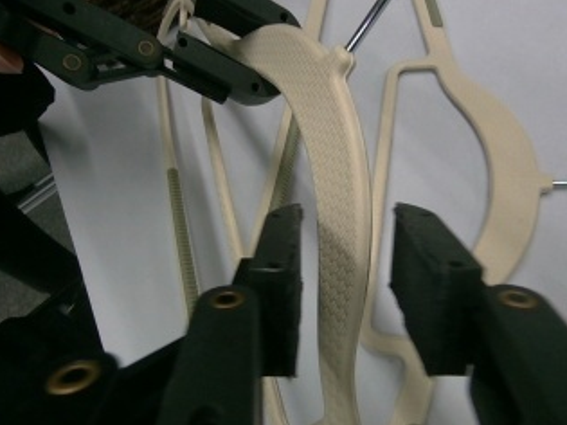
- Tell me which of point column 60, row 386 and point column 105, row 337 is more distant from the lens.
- Point column 105, row 337
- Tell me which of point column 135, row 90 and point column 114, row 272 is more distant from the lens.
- Point column 135, row 90
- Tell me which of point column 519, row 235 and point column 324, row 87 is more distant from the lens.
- Point column 519, row 235
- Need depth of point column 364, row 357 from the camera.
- 0.151 meters
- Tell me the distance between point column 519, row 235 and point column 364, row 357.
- 0.079 meters
